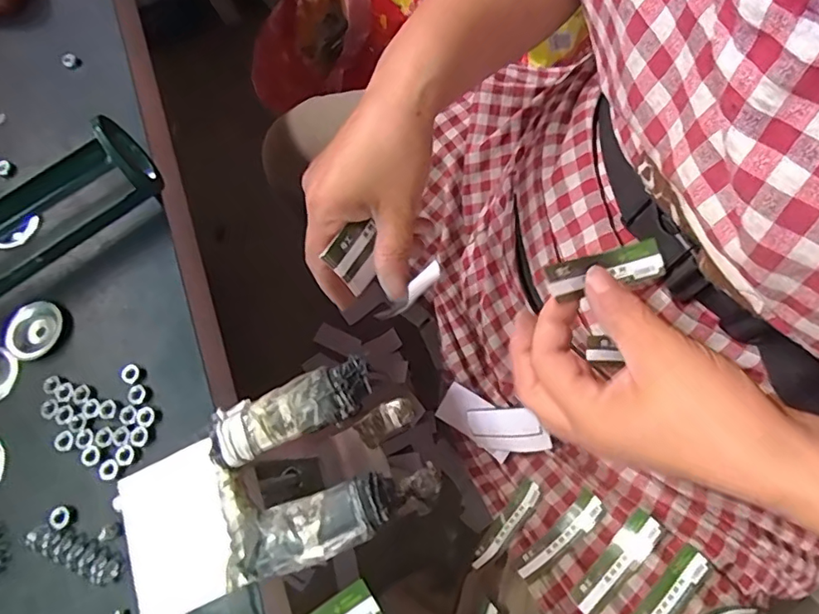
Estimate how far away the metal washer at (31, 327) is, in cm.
31.0
